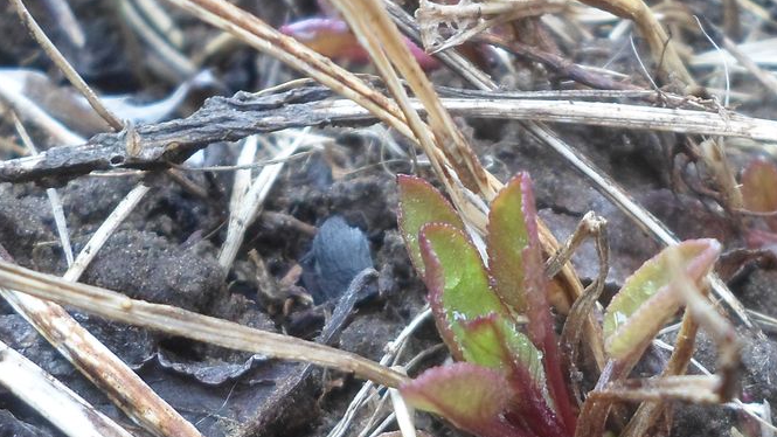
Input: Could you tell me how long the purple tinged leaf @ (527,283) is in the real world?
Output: about 3.1 cm
